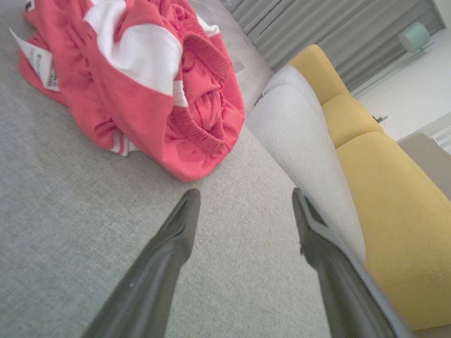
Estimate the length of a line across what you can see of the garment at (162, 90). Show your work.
True size ~ 19.7 cm
Edge pixels: (41, 90), (238, 90)
Size in pixels = 238 - 41 = 197 px
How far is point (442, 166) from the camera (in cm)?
133.6
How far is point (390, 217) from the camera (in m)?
0.92
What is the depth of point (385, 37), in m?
3.00
